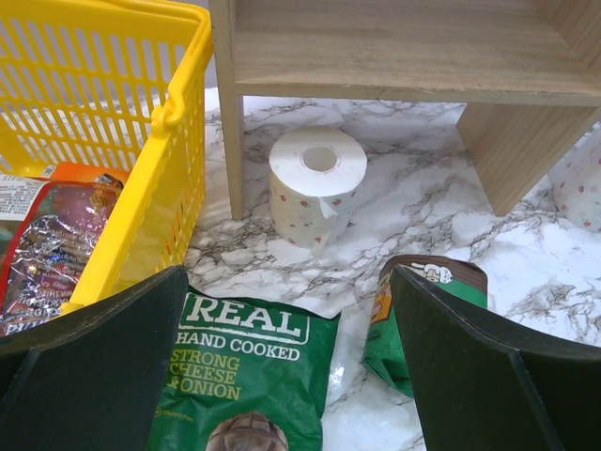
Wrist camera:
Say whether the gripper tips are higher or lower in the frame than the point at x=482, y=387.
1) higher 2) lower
1)

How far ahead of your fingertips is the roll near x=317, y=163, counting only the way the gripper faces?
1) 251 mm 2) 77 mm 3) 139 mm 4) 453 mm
1)

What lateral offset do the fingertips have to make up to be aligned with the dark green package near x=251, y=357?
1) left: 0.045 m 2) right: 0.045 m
1)

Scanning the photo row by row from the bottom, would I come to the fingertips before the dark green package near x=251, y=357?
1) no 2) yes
1)

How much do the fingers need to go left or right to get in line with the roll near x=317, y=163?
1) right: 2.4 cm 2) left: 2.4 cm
1)

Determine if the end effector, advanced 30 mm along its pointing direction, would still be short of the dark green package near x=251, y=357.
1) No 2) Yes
2)

